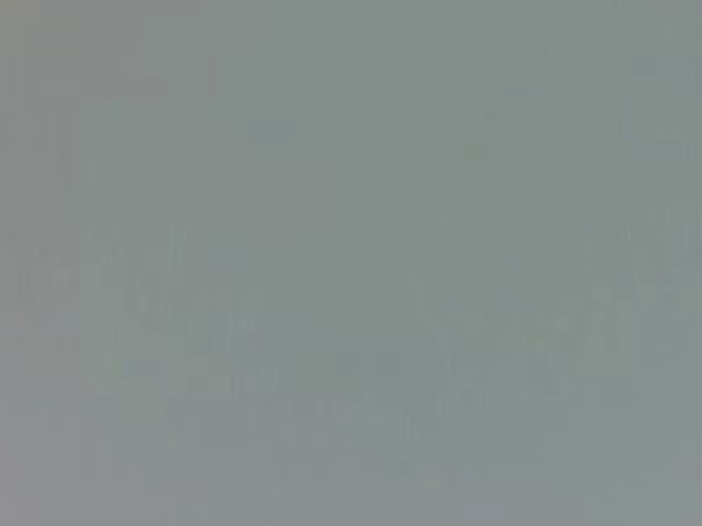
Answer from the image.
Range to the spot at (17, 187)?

about 0.452 m

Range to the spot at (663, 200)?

about 0.455 m

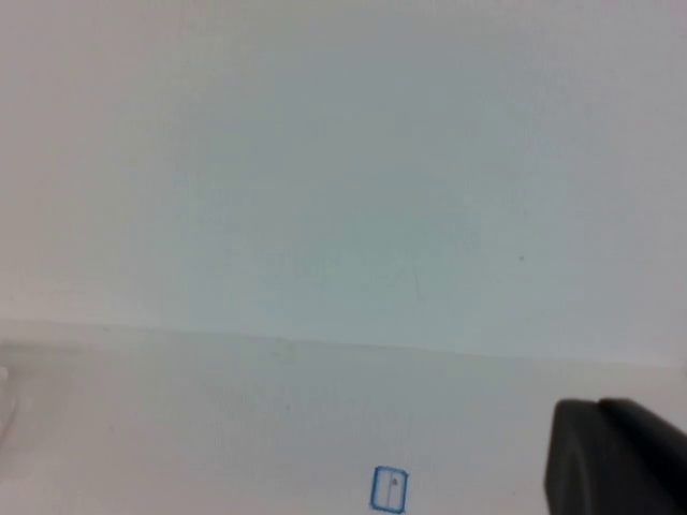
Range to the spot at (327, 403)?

about 0.530 m

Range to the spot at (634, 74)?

about 0.464 m

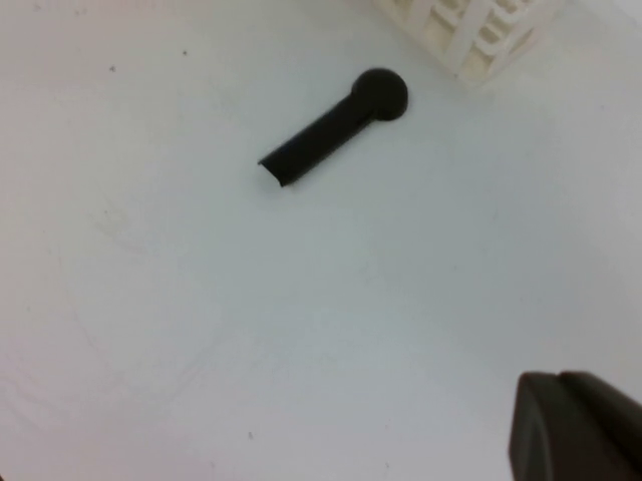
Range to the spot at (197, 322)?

about 0.358 m

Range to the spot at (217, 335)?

about 0.357 m

